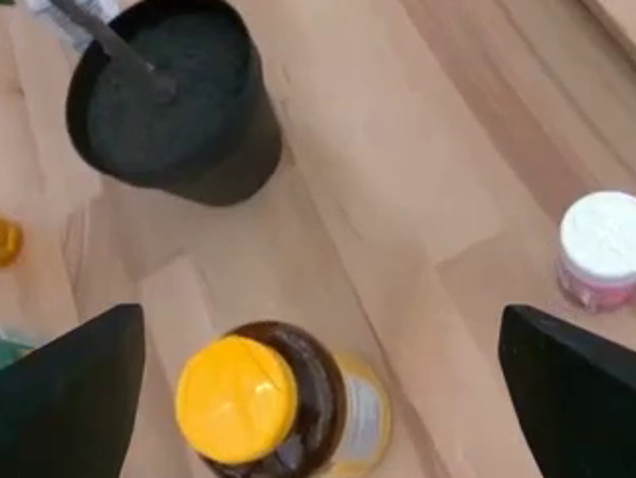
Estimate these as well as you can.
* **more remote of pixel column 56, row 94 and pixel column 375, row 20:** Pixel column 56, row 94
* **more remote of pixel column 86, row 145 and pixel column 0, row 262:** Pixel column 0, row 262
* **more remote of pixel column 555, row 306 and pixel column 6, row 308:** Pixel column 6, row 308
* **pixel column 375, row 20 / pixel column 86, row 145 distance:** 8 inches
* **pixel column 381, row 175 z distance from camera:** 16 inches
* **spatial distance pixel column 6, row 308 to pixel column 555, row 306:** 15 inches
